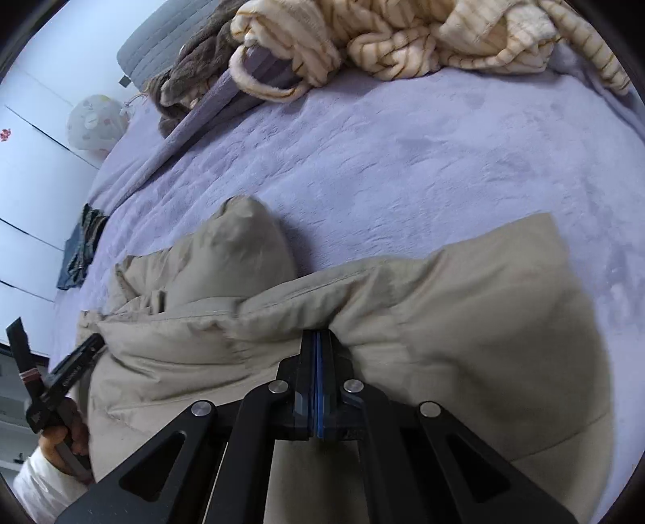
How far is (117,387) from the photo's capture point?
0.455 feet

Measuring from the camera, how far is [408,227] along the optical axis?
0.446 ft

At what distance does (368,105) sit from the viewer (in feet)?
0.652

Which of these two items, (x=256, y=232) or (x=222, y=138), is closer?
(x=256, y=232)

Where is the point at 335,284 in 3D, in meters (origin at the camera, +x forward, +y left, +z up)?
(0.112, -0.009, -0.004)

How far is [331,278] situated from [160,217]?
29.6 cm

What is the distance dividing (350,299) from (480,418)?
0.086 metres

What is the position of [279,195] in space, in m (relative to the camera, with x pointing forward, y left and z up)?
(0.197, 0.030, 0.066)

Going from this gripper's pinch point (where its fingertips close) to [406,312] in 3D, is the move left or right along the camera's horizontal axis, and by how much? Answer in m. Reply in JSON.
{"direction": "right", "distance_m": 0.041}

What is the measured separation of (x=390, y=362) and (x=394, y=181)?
112mm

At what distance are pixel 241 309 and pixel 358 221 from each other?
8.9 centimetres

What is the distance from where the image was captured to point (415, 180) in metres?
0.144

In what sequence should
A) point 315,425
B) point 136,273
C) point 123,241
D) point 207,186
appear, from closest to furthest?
1. point 315,425
2. point 136,273
3. point 207,186
4. point 123,241

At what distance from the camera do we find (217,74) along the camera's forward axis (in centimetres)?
21.5

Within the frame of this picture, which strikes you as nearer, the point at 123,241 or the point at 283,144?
the point at 283,144

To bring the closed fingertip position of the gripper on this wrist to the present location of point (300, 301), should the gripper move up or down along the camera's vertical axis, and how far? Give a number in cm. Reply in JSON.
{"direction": "up", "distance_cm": 2.5}

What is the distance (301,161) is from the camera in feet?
0.663

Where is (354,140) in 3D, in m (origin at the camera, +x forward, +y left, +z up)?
(0.184, -0.032, 0.113)

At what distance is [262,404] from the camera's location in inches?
2.72

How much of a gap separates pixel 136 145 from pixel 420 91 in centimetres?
74.1

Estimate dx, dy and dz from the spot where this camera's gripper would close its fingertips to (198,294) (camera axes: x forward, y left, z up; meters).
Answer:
(0.005, 0.069, 0.026)

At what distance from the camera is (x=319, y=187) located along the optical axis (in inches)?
7.06

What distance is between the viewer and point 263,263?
139mm

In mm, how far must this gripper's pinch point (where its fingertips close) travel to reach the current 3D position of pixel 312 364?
35

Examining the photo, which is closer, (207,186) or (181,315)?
(181,315)

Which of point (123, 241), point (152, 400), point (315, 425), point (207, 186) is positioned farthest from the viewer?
point (123, 241)
